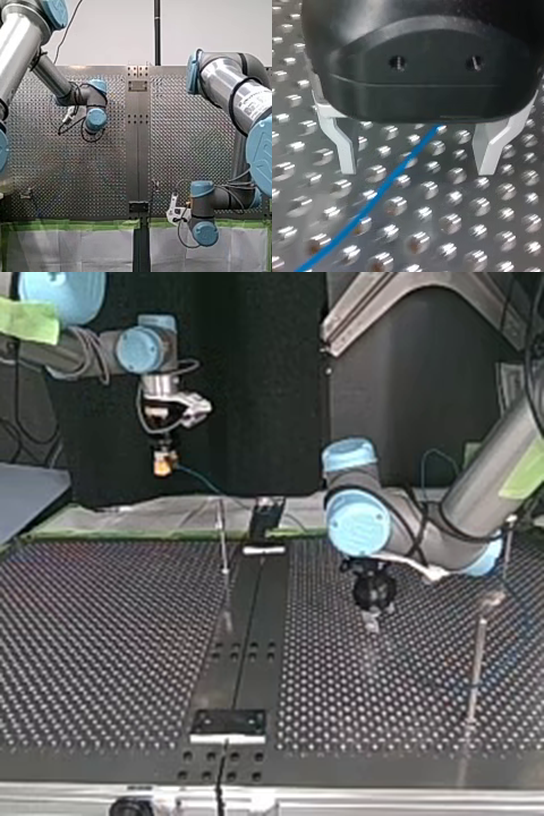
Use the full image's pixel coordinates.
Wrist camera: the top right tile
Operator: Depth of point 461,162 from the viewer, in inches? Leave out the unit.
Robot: 8
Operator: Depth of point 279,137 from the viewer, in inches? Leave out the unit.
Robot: 7
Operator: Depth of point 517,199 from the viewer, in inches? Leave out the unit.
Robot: 7
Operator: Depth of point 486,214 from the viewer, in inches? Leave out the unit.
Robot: 7
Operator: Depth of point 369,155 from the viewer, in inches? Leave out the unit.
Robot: 7
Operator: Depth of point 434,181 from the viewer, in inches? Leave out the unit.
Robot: 7
